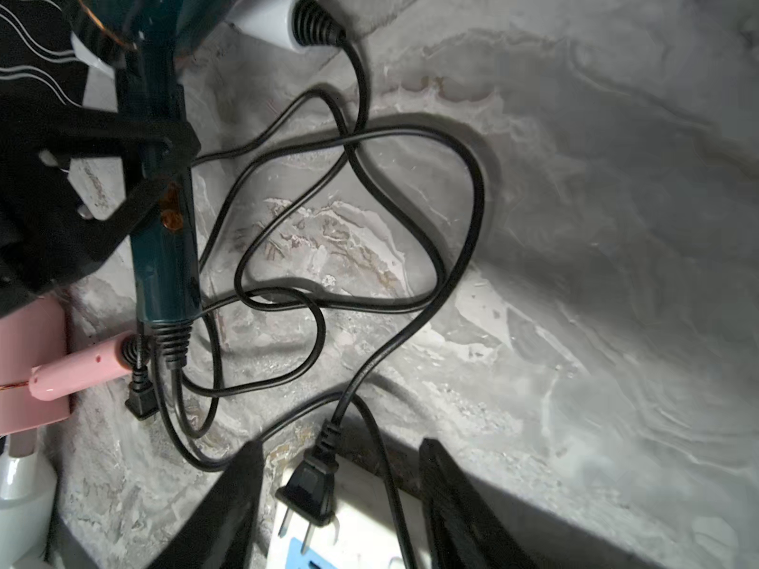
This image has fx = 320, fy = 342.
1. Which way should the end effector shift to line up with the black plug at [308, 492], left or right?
left
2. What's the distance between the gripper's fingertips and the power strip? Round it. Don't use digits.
nine centimetres
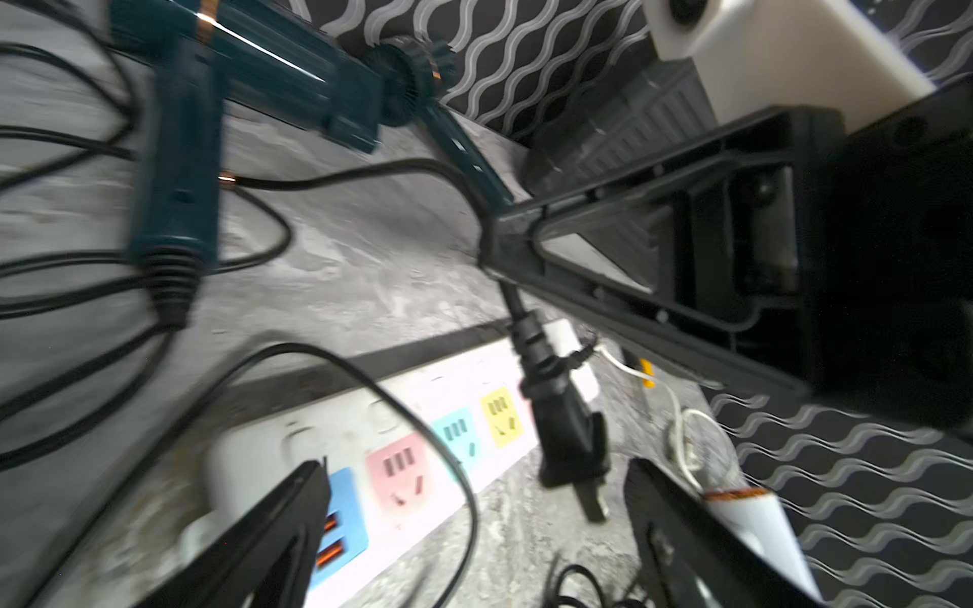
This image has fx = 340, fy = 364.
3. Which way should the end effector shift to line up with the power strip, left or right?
left
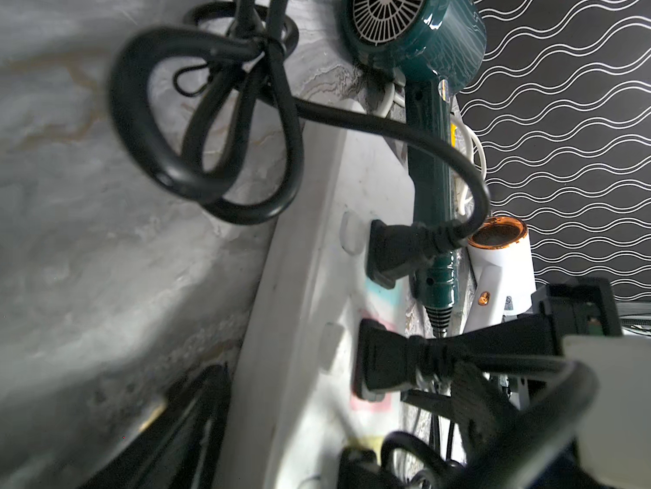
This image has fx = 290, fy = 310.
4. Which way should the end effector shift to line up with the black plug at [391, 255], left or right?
right
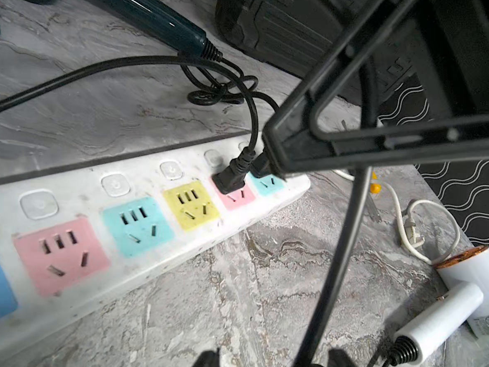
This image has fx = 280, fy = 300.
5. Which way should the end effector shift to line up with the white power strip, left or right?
left
